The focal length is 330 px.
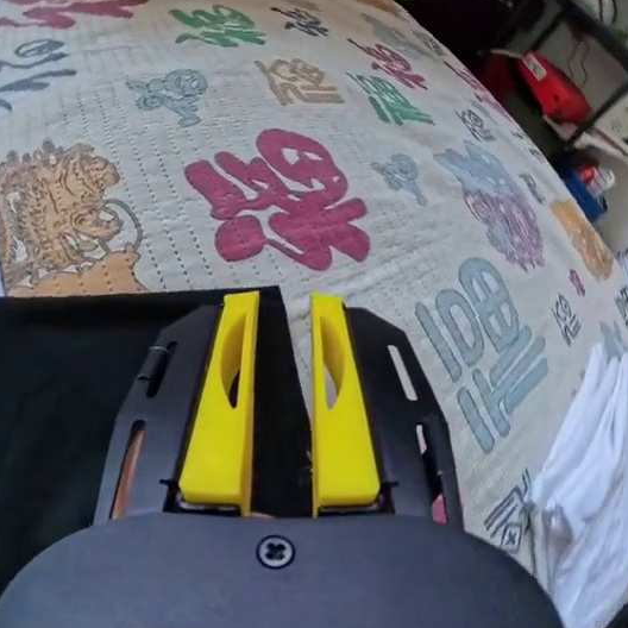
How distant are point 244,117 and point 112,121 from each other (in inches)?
4.75

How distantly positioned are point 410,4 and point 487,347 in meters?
1.282

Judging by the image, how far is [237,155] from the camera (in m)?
0.255

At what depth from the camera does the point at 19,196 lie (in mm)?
164

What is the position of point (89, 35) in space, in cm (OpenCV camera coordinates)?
(-24.6, -31.0, 23.4)

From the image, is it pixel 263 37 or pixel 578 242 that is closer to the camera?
pixel 263 37

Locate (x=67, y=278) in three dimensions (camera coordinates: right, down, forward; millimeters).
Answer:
(-151, -20, 169)

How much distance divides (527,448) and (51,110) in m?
0.541

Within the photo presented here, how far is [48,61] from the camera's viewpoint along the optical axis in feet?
0.664

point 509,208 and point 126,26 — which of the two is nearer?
point 126,26

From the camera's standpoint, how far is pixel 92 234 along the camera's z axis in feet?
0.602

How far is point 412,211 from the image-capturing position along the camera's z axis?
1.062ft

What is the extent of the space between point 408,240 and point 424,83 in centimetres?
39.1

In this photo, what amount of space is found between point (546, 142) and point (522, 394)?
1437 mm

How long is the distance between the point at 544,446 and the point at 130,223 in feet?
1.429

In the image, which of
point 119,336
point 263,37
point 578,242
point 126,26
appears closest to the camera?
point 119,336

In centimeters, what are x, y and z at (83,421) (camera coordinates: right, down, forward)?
(-12.4, 6.1, 15.0)

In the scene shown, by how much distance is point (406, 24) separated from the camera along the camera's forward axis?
646 millimetres

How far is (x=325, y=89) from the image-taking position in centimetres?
34.2

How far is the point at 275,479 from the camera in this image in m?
0.186

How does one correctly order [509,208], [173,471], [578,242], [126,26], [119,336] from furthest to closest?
[578,242]
[509,208]
[126,26]
[119,336]
[173,471]

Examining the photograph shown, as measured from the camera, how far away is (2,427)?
0.407ft

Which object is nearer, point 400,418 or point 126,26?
point 400,418
